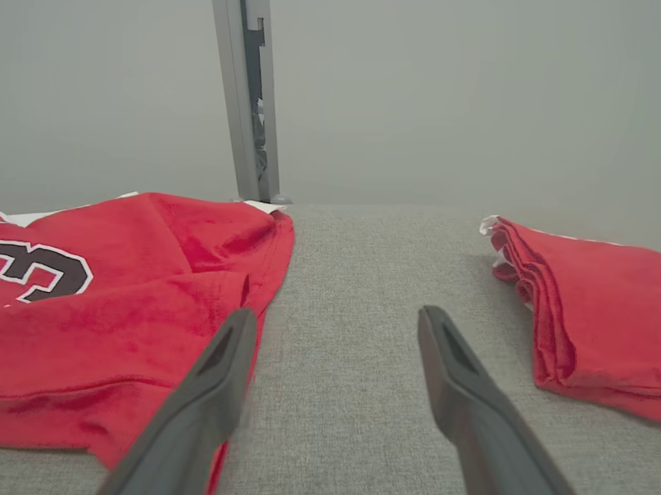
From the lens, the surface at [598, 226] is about 29 in away.
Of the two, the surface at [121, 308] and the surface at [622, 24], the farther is the surface at [622, 24].
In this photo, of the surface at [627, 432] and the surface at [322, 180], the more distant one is the surface at [322, 180].
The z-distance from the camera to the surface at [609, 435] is 7 in.
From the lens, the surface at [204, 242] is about 12 in away.
